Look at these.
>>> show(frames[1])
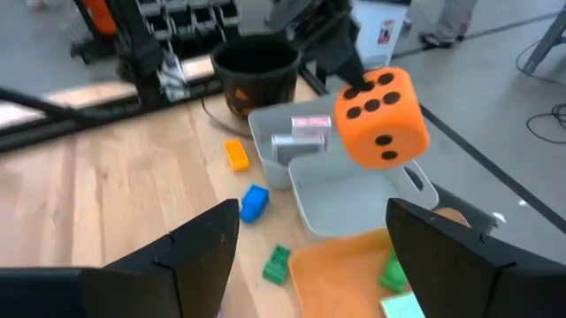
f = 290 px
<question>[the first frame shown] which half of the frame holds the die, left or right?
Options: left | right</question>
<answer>right</answer>
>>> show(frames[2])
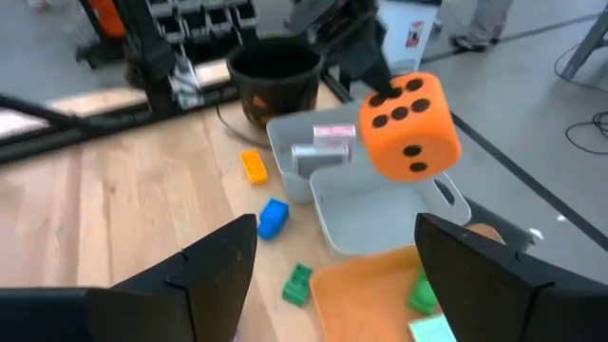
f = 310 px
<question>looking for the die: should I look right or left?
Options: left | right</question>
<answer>right</answer>
